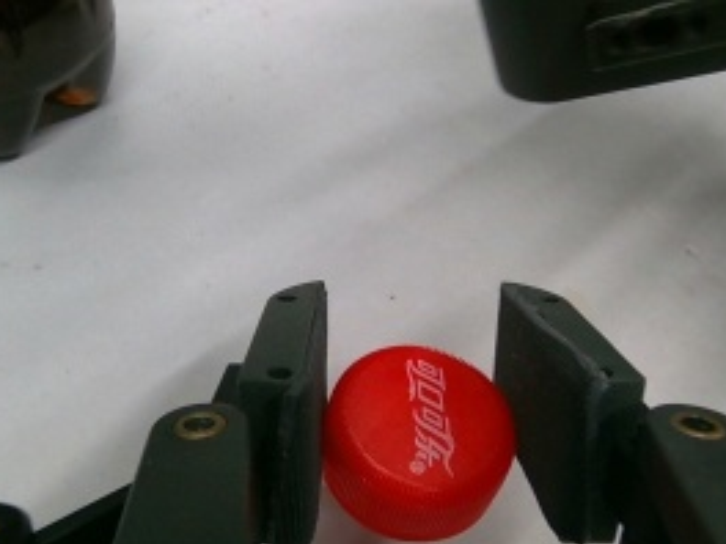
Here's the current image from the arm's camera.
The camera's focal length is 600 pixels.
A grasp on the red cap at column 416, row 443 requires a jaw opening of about 2.8 cm.
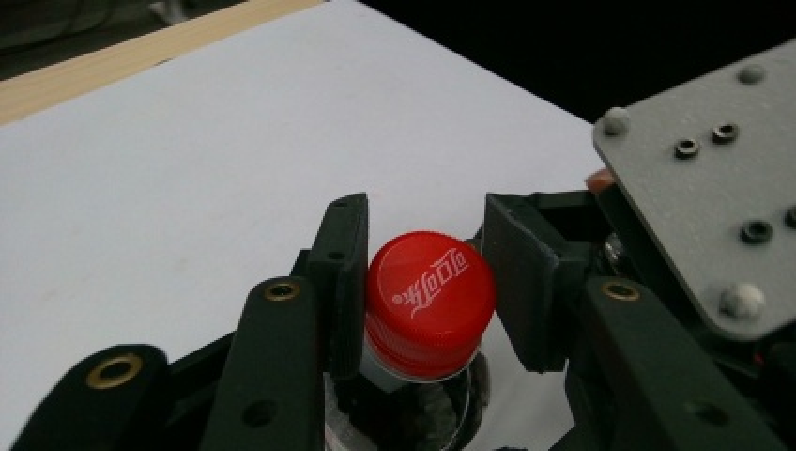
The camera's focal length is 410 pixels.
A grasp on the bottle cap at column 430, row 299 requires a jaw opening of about 2.8 cm.
